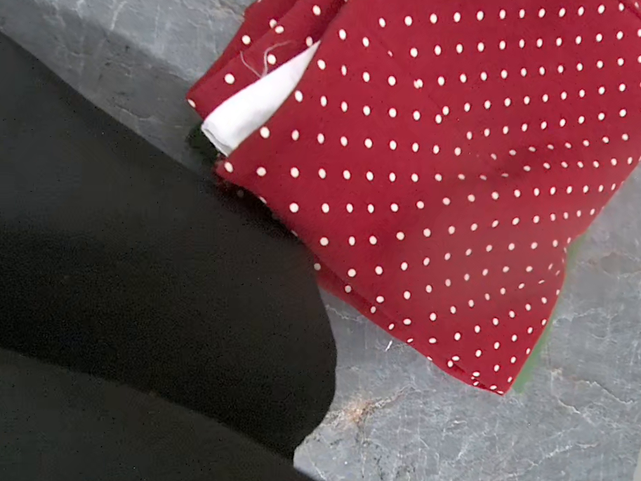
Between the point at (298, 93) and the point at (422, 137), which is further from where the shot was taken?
the point at (422, 137)
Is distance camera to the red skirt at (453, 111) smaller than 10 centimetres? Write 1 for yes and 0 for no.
0
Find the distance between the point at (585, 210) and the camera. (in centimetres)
23.6 centimetres
